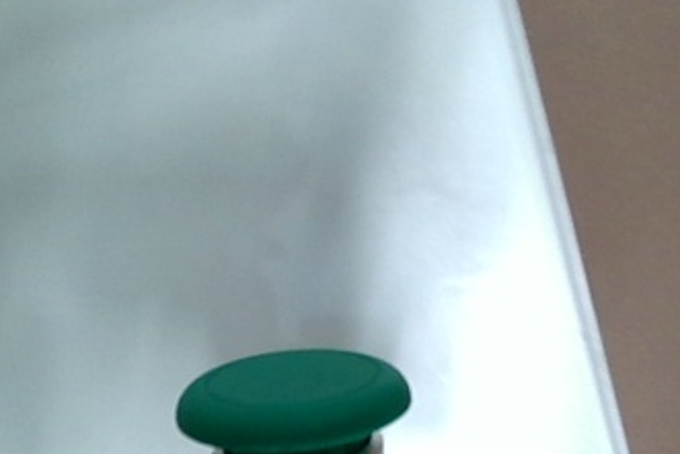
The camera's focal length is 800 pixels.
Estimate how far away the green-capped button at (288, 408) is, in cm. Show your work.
Actual span ≈ 3.8 cm
Edge pixels: (177, 408), (407, 408)
Span in pixels = 407 - 177 = 230 px
Depth = focal length · actual span / span in pixels = 800 · 3.8 / 230 = 13.2 cm
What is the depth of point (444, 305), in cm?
24.0
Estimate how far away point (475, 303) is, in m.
0.241
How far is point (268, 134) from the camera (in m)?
0.237
